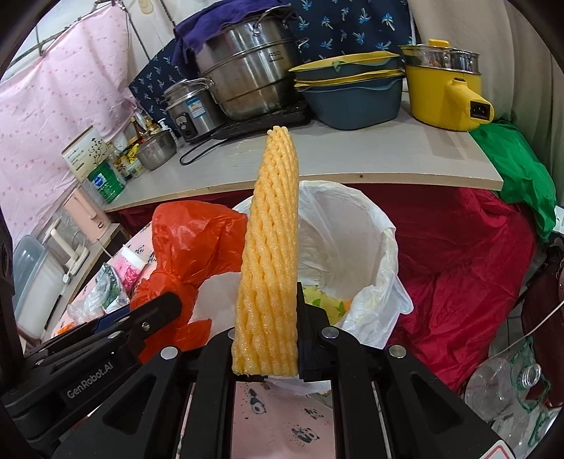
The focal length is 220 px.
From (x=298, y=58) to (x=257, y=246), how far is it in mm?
573

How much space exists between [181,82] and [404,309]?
2.847ft

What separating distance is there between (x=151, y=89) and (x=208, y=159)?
0.867m

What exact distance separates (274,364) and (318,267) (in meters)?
0.367

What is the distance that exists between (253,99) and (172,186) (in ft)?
0.964

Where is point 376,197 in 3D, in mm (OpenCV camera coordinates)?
(139, -60, 303)

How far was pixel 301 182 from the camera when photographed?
1.004 ft

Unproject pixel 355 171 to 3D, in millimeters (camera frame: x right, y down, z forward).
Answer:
(96, -89, 272)

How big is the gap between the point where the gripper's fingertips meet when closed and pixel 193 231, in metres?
0.077

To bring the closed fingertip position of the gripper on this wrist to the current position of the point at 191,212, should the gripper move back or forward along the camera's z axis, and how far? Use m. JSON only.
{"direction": "forward", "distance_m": 0.025}

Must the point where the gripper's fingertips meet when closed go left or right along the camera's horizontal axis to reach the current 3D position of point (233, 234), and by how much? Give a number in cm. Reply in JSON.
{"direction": "left", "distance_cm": 3.7}

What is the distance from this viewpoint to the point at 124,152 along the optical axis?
2.856 ft

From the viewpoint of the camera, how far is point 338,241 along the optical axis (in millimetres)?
343

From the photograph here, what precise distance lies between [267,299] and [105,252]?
86.0cm

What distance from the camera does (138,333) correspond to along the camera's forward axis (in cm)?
8.7

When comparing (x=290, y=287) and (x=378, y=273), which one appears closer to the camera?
(x=290, y=287)

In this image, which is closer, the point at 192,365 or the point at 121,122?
the point at 192,365

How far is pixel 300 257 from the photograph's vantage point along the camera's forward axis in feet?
1.349

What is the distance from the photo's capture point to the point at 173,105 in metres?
0.610

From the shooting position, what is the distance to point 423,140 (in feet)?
0.912

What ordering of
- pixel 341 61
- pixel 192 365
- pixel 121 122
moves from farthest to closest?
pixel 121 122 > pixel 341 61 > pixel 192 365

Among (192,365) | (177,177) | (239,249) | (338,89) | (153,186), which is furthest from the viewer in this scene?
(153,186)

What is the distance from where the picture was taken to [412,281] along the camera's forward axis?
0.553 metres

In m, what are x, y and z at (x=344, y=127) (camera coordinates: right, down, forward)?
(0.118, -0.211, 0.371)

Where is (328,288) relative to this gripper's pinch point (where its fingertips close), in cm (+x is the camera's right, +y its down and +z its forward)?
(9.3, 7.2, 31.6)

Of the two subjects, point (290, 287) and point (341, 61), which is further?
point (341, 61)

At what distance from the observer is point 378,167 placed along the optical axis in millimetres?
263
